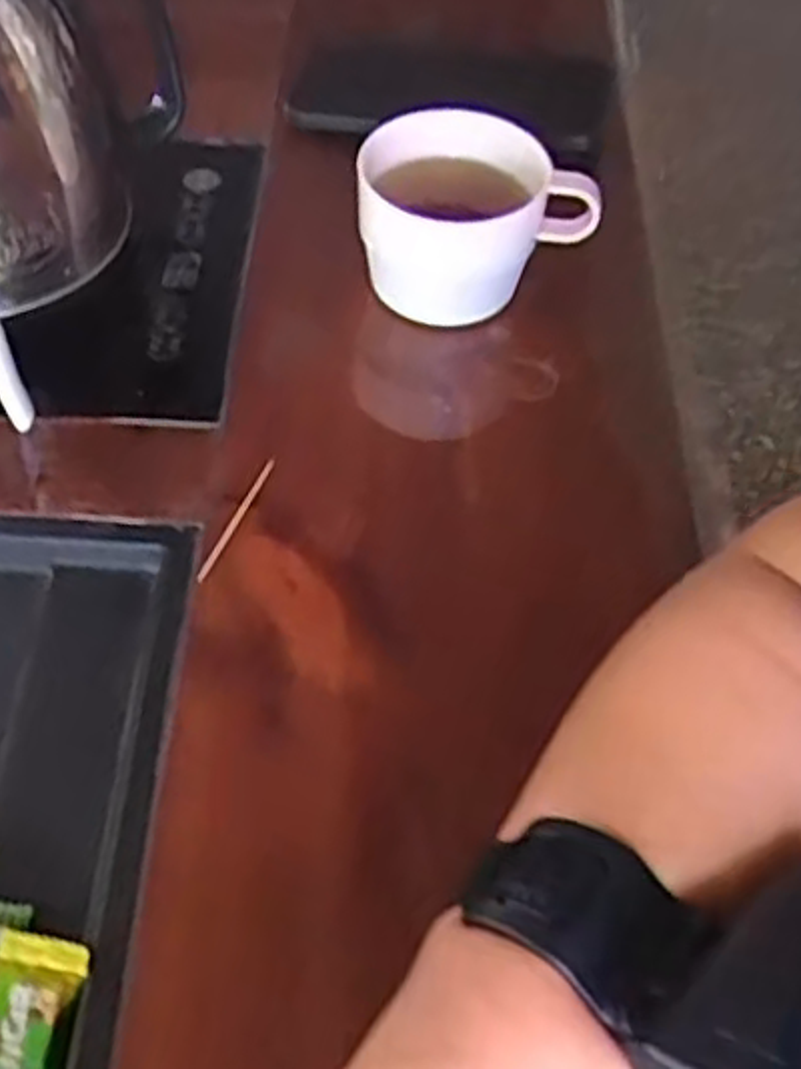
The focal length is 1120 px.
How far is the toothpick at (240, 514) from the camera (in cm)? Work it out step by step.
Endpoints: (273, 459), (197, 584)
Actual size ≈ 5.5 cm
Apparent size = √((273 − 197)² + (584 − 459)²) = 146 px
Distance = focal length × actual size / apparent size = 1120 × 5.5 / 146 = 42.2 cm
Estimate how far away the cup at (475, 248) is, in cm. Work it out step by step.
Endpoints: (357, 217), (601, 217)
Actual size ≈ 10.6 cm
Apparent size = 601 − 357 = 244 px
Distance = focal length × actual size / apparent size = 1120 × 10.6 / 244 = 48.7 cm
